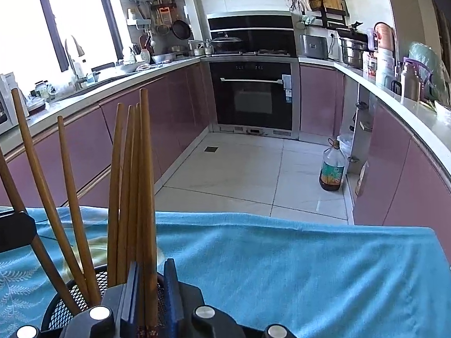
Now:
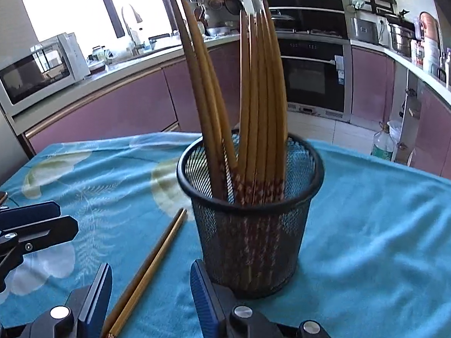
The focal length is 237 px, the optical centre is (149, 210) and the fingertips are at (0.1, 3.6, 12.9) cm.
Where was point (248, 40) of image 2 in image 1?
[120, 145]
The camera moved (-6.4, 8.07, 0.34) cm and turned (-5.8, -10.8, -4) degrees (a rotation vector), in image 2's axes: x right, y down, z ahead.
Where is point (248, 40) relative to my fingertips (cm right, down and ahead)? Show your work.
Same point in image 1: (120, 145)
Lens distortion: too large to triangulate
Depth ≈ 13.1 cm
Right of the camera ≈ 7.4 cm
Down from the camera ≈ -12.7 cm
From the fingertips = (right, down, depth) - fingertips = (7.4, -12.7, 13.1) - (0.1, 3.6, 12.9) = (7.3, -16.3, 0.2) cm
Between the fingers? no
